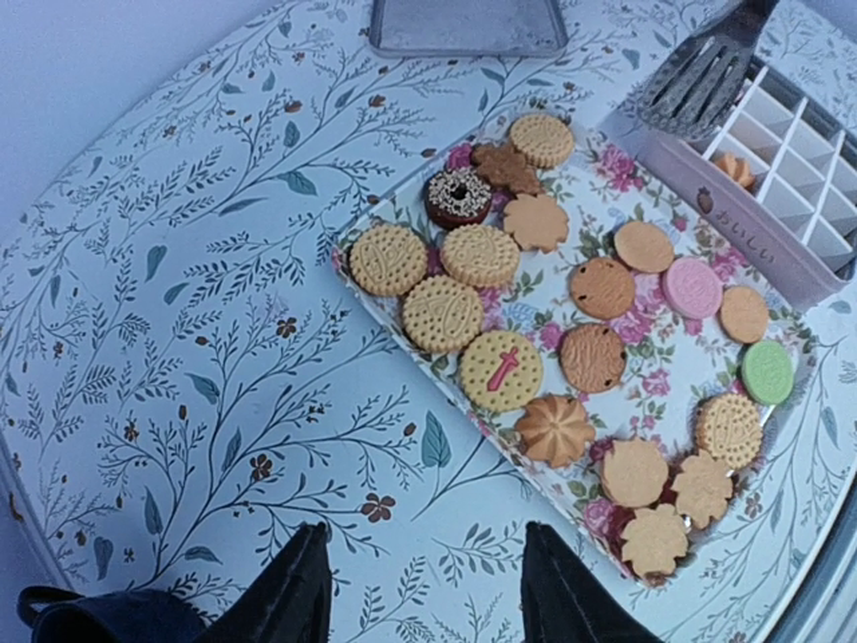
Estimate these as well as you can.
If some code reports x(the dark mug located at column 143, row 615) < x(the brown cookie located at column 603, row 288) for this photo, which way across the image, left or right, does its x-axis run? Right
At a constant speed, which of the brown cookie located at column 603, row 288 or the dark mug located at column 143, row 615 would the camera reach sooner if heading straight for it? The dark mug
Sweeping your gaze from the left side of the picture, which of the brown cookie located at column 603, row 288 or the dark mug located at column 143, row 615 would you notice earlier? The dark mug
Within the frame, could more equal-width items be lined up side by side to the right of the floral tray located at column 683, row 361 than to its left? No
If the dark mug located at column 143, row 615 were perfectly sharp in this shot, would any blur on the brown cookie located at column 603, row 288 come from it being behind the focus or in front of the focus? Behind the focus
